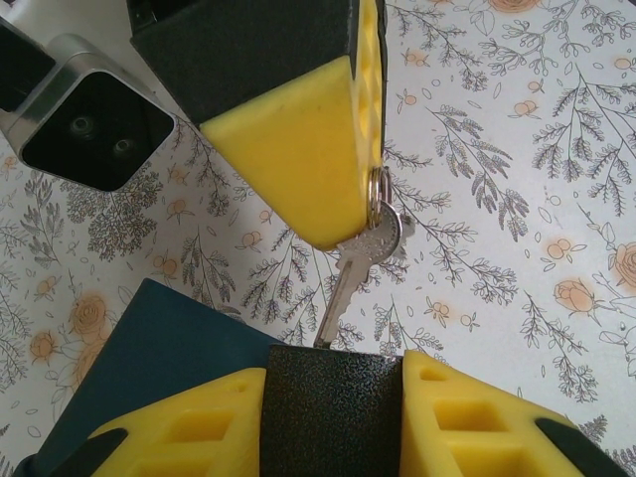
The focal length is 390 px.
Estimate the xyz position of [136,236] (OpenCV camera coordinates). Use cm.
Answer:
(-13.8, -0.2, 28.9)

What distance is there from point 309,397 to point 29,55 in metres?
0.123

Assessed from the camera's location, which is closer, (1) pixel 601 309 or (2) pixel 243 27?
(2) pixel 243 27

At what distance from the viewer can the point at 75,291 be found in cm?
28.3

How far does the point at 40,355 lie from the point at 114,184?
19.4cm

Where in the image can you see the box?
(150, 348)

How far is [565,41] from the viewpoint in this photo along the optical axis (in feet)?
0.871

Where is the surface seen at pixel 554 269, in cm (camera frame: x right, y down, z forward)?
(12.9, 1.7, 21.3)

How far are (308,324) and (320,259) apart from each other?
0.135 ft

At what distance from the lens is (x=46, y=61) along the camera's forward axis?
11.4 cm

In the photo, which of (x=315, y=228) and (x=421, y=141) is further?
(x=421, y=141)

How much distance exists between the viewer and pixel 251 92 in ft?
0.264

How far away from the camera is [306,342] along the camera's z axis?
230 millimetres

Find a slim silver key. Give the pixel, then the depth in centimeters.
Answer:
(348, 283), 9.8 centimeters

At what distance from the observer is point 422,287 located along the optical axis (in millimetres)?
226

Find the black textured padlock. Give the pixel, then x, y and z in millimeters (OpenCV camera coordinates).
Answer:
(333, 411), at (3, 37, 81)

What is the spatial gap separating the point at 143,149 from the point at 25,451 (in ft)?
0.751

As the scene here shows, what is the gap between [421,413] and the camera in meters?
0.066

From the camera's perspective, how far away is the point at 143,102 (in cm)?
13.8

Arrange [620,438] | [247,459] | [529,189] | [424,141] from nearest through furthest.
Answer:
1. [247,459]
2. [620,438]
3. [529,189]
4. [424,141]
